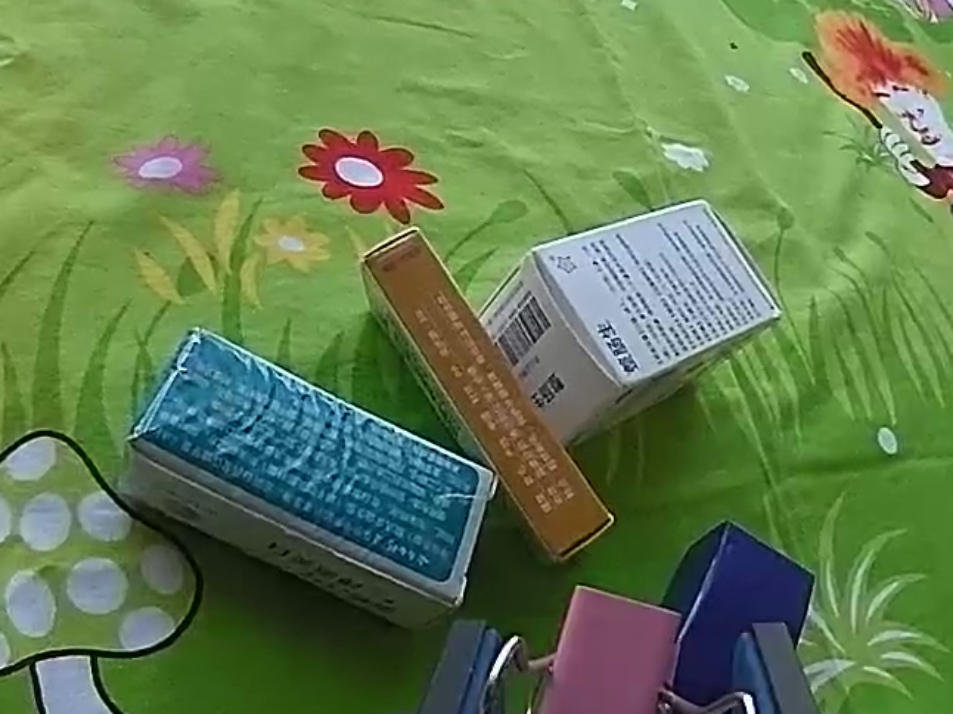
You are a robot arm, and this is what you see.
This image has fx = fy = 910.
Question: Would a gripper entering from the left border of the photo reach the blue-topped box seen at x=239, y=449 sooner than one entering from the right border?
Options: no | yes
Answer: yes

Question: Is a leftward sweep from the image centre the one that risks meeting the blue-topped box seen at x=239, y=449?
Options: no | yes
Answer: yes

